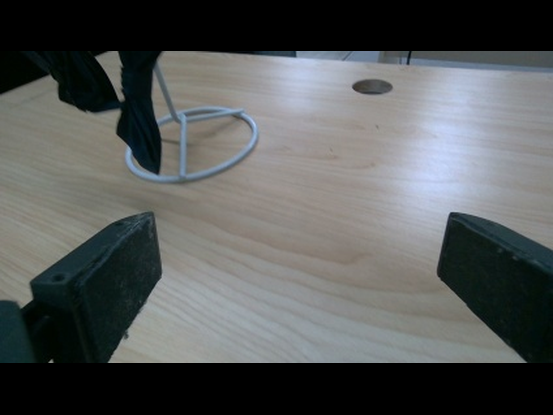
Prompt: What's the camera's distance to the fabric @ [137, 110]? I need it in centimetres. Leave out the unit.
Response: 18.0

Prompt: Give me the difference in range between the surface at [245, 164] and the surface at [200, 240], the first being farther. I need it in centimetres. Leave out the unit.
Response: 5.9

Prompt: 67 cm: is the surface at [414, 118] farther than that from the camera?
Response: no

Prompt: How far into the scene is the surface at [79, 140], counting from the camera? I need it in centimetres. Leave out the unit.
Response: 32.6

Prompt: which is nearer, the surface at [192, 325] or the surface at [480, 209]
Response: surface at [192, 325]

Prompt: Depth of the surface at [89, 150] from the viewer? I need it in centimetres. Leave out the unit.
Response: 30.8

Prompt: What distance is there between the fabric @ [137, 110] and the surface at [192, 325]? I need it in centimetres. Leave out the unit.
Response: 13.7

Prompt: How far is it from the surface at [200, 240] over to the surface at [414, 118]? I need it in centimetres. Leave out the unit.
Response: 24.9

